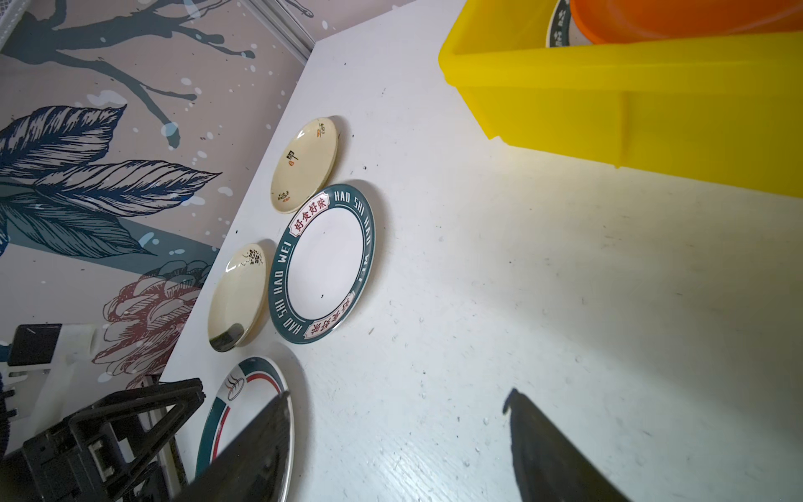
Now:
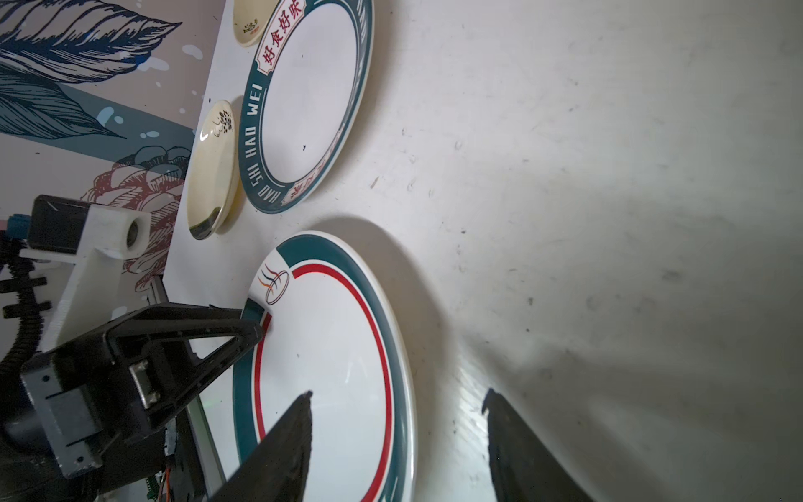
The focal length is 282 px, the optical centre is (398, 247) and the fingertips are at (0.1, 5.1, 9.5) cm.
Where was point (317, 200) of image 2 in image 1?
[331, 336]
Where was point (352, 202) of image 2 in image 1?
[355, 341]
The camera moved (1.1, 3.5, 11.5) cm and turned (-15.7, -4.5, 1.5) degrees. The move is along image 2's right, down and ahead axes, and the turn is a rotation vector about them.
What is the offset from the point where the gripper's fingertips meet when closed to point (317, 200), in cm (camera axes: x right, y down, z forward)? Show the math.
In image 1: (331, 336)
Lens distortion: small, but non-square pixels can throw off triangulation
Depth by eye ≈ 20.7 cm
Right of the camera ≈ -5.9 cm
Down from the camera ≈ -3.3 cm
Offset = (right, down, depth) - fingertips = (-5.9, -3.3, 20.7) - (0.1, 5.1, 9.5) = (-6.0, -8.4, 11.2) cm
Would closing now pinch that exact spot? no
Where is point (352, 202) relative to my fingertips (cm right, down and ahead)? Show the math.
In image 1: (355, 341)
Lens distortion: small, but non-square pixels can throw off triangulation
Depth by eye ≈ 18.0 cm
Right of the camera ≈ -3.0 cm
Down from the camera ≈ -2.7 cm
Offset = (right, down, depth) - fingertips = (-3.0, -2.7, 18.0) - (0.1, 5.1, 9.5) = (-3.1, -7.8, 8.5) cm
Would closing now pinch that exact spot? no
